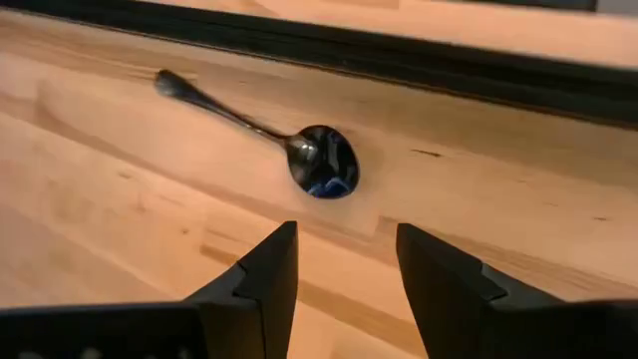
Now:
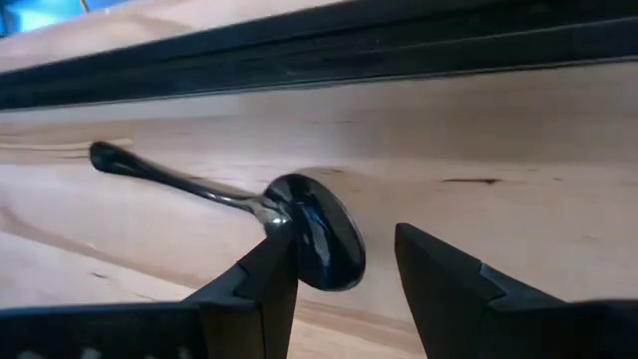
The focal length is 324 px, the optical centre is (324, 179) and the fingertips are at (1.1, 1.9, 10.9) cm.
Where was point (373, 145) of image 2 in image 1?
[376, 119]
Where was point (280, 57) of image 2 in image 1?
[337, 52]
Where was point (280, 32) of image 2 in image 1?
[344, 38]
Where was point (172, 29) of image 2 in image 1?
[262, 10]
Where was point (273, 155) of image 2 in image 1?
[309, 111]
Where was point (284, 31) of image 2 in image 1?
[347, 38]
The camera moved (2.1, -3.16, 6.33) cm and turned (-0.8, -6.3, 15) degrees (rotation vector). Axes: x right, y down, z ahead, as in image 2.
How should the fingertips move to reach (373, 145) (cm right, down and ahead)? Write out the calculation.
In image 1: (376, 119)
Lens distortion: small
With the camera's turn undone = (376, 119) rotated by (0.8, 6.3, -15) degrees = (395, 97)
Disparity in y = 97 - 145 = -48 px
Pixels from centre = 97 - 179 = -82 px
Depth = (focal length × move down - pixels from centre × move ahead) / disparity = (324 × (-3.16) - (-82) × 6.33) / (-48) = (-1023.84 - (-519.06)) / (-48) = -504.78 / (-48) = 10.5 cm
Right of the camera = (x - centre x) × depth / focal length = (373 - 324) × 10.5 / 324 = 1.6 cm
Down from the camera = (y - centre y) × depth / focal length = (145 - 179) × 10.5 / 324 = -1.1 cm
From the fingertips = (right, down, depth) - fingertips = (1.6, -1.1, 10.5) - (1.1, 1.9, 10.9) = (0.5, -3.0, -0.4) cm
Between the fingers? no
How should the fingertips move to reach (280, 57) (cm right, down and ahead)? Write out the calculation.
In image 1: (337, 52)
Lens distortion: small
With the camera's turn undone = (337, 52) rotated by (0.8, 6.3, -15) degrees = (338, 42)
Disparity in x = 338 - 280 = 58 px
Pixels from centre = 338 - 324 = 14 px
Depth = (focal length × move right - pixels from centre × move ahead) / disparity = (324 × 2.1 - 14 × 6.33) / 58 = (680.4 - 88.62) / 58 = 591.78 / 58 = 10.2 cm
Right of the camera = (x - centre x) × depth / focal length = (280 - 324) × 10.2 / 324 = -1.4 cm
Down from the camera = (y - centre y) × depth / focal length = (57 - 179) × 10.2 / 324 = -3.8 cm
From the fingertips = (right, down, depth) - fingertips = (-1.4, -3.8, 10.2) - (1.1, 1.9, 10.9) = (-2.5, -5.7, -0.7) cm
Between the fingers? no
